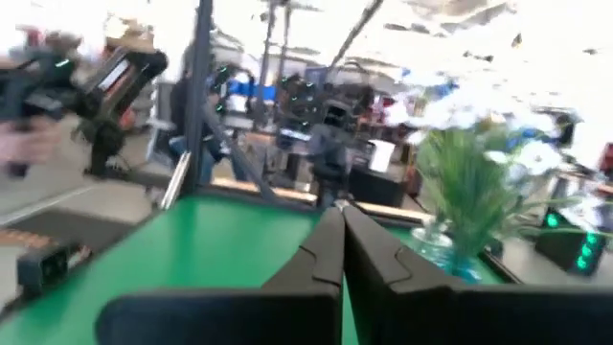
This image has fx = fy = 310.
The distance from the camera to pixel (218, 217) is 72 centimeters.
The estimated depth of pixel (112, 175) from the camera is 84 centimeters.
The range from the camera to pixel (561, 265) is 305 centimeters.
